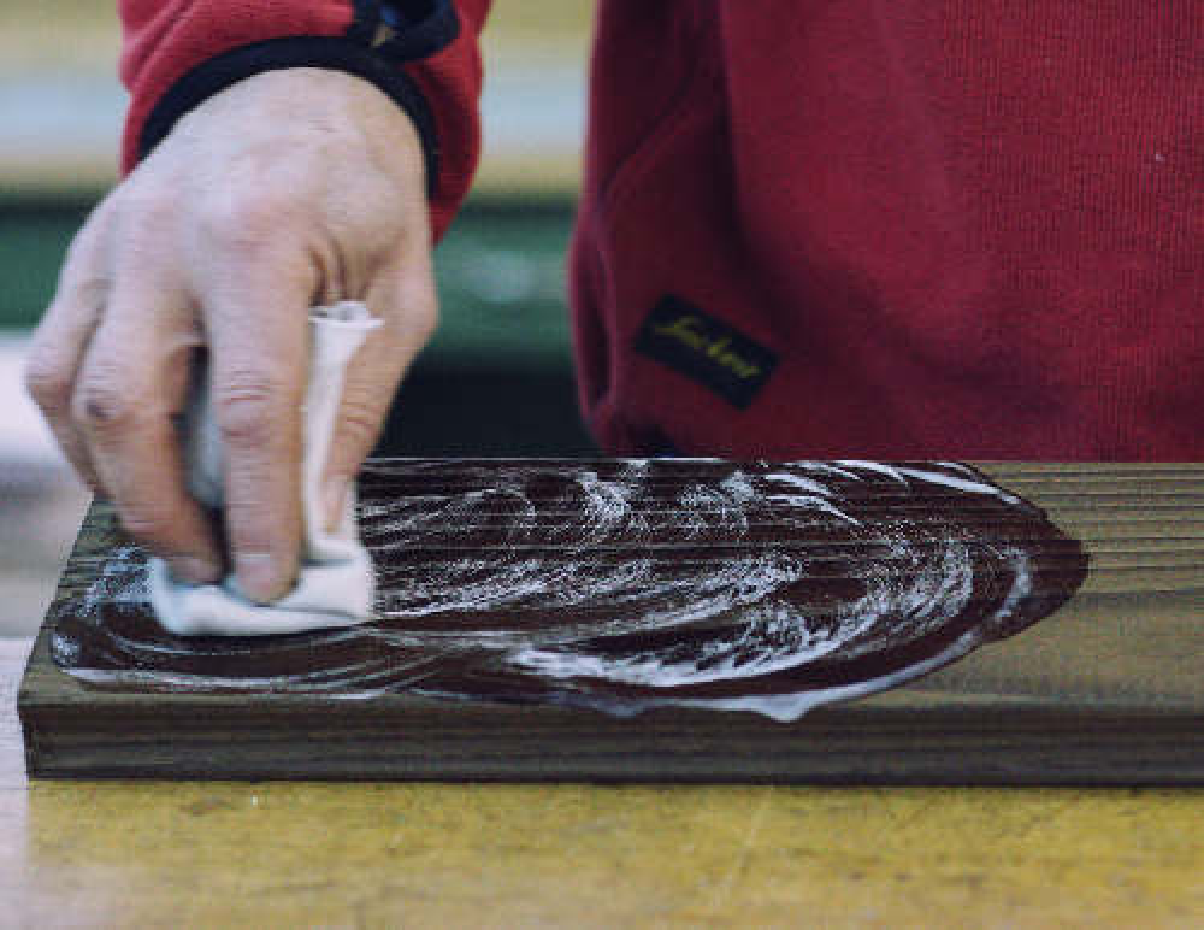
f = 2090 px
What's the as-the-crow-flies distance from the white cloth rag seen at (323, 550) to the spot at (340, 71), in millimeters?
149 mm
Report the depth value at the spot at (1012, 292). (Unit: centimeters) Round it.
72 cm
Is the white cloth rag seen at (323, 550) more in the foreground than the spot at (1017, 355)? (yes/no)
Yes
